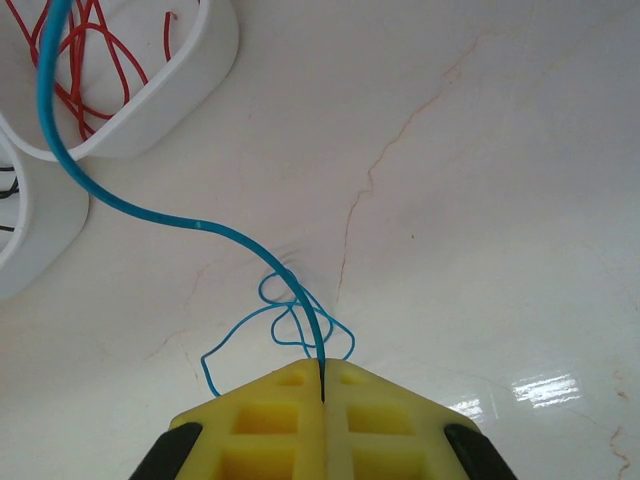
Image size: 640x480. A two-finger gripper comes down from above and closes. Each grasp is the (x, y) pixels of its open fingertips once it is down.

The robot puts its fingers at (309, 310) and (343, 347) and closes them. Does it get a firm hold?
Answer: Yes

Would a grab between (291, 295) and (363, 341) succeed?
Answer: Yes

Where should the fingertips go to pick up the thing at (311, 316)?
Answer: [[298, 347], [337, 304]]

